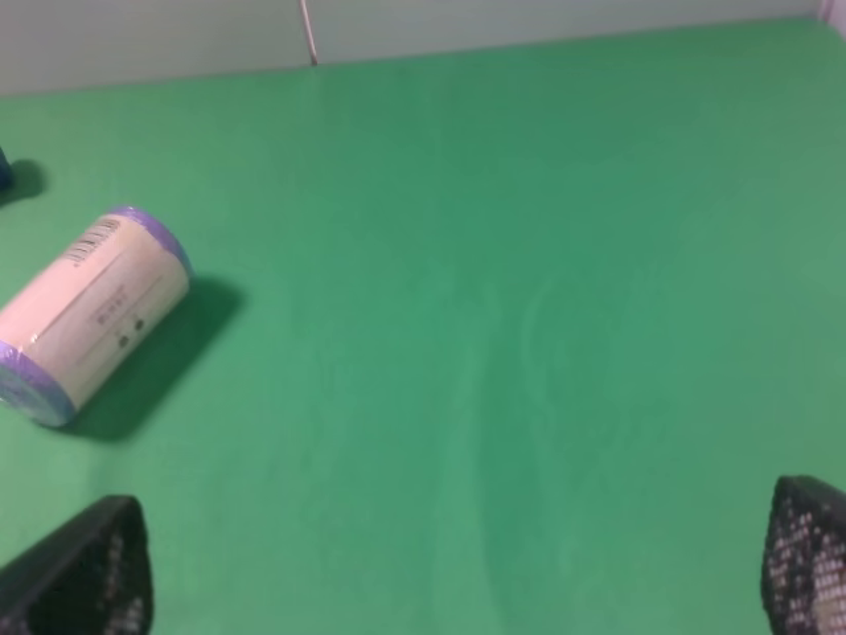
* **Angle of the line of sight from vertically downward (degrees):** 41
